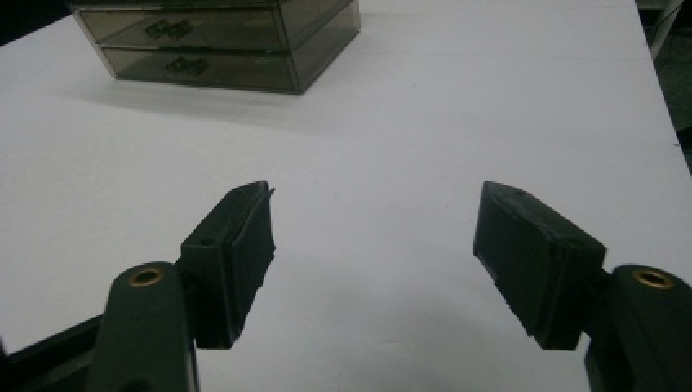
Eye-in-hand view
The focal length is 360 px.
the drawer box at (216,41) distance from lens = 11.2 in
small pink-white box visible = 0
